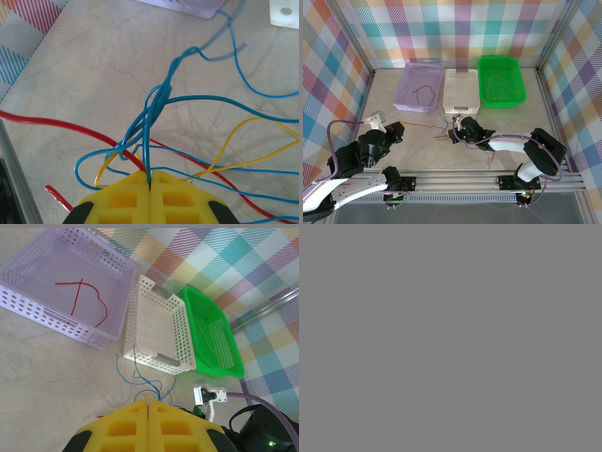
pixel 100,59 depth from viewpoint:
0.31 meters.
lens-to-pixel 228,74 distance:
0.18 meters.
pixel 93,105 z-depth:
0.28 meters.
